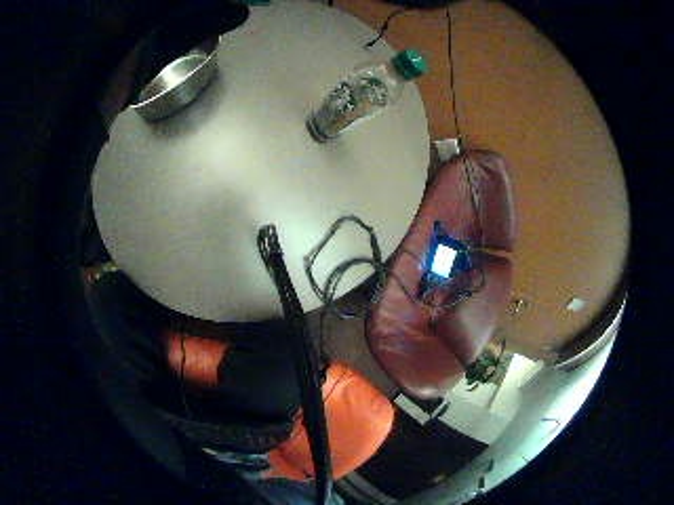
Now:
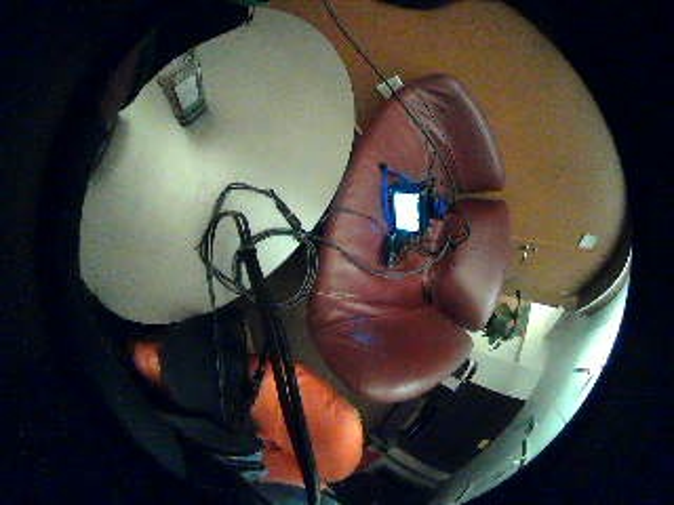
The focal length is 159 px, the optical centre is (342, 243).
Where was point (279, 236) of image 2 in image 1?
[364, 263]
